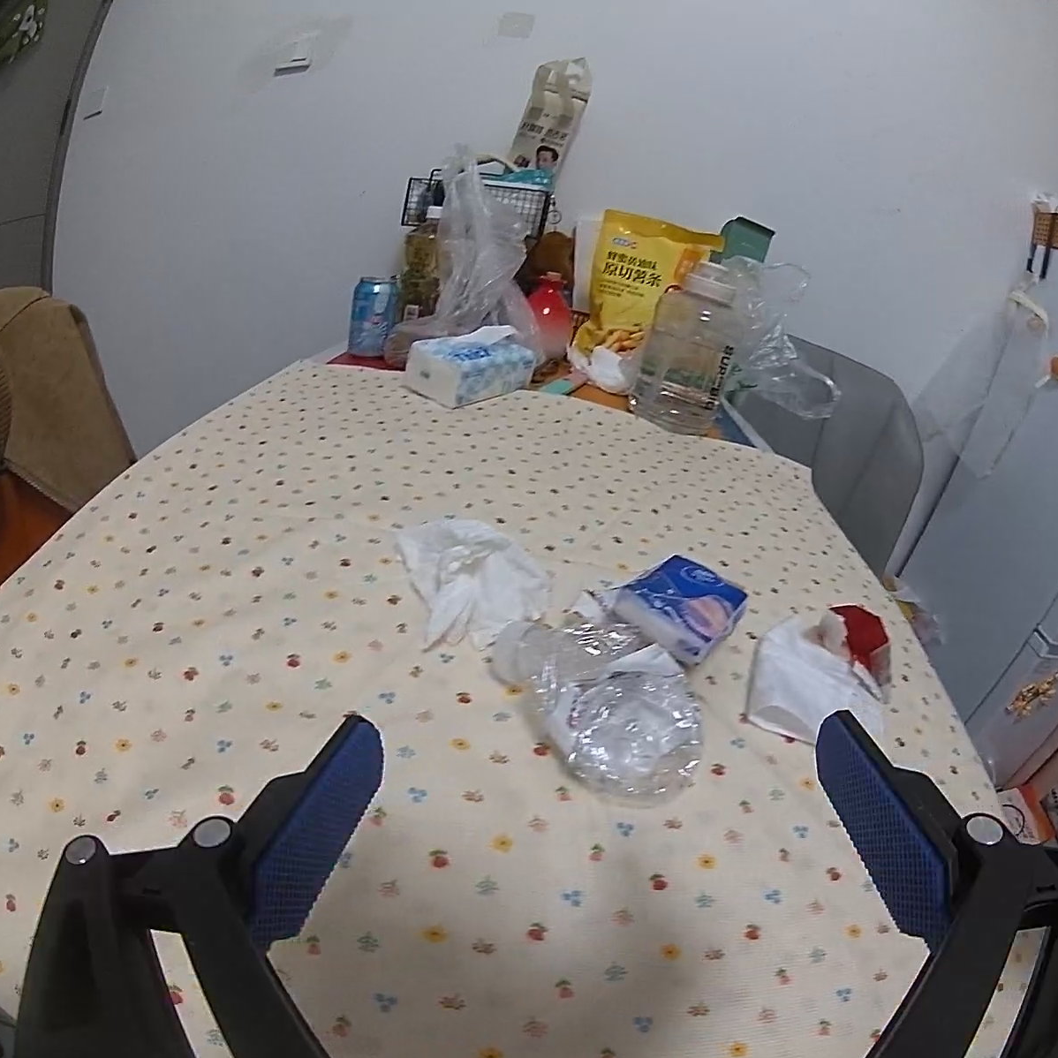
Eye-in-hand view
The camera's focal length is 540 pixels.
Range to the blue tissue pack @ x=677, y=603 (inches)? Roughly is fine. 11 inches
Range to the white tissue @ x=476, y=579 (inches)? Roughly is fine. 11 inches
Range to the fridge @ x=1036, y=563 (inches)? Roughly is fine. 36 inches
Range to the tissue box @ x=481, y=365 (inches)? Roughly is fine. 22 inches
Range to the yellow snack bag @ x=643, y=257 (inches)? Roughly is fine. 31 inches
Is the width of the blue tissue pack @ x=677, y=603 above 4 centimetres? yep
